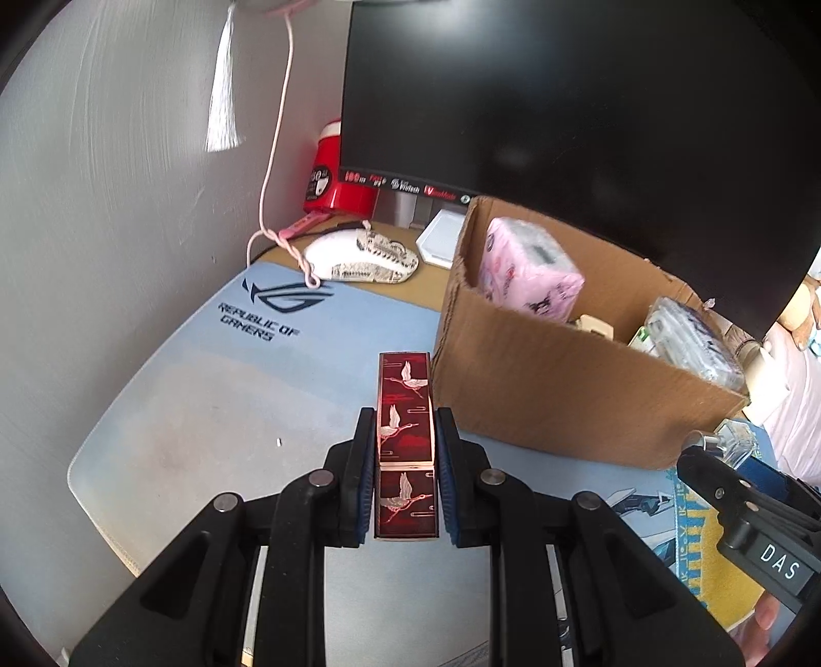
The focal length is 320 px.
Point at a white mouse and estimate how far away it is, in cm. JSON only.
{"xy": [357, 255], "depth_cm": 29.0}
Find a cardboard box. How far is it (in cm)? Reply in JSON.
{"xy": [520, 378], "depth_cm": 15.1}
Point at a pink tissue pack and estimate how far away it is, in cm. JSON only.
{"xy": [526, 272], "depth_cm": 14.7}
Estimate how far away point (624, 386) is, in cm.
13.3
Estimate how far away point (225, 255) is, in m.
0.31
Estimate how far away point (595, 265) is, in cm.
24.2
